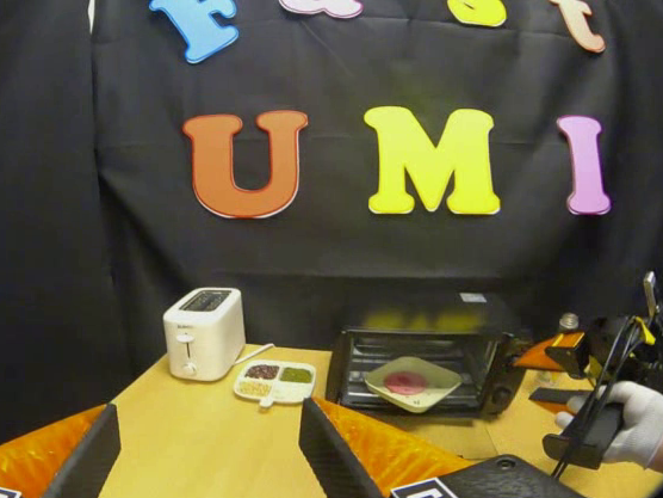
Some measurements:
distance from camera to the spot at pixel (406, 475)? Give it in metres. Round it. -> About 0.09 m.
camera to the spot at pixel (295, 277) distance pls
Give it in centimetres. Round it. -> I'd say 90 cm.
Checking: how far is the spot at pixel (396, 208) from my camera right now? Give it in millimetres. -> Its depth is about 891 mm.
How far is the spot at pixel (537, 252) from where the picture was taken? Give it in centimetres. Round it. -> 87 cm.
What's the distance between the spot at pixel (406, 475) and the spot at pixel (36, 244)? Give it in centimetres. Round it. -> Looks like 88 cm.
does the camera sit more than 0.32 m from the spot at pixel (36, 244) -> yes
